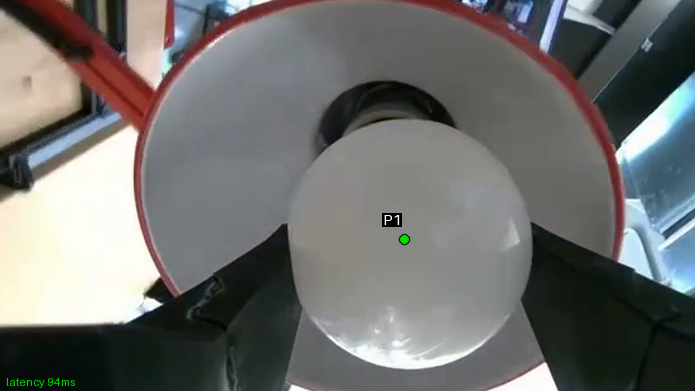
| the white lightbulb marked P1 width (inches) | 2.0 |
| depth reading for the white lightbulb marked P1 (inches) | 3.3 |
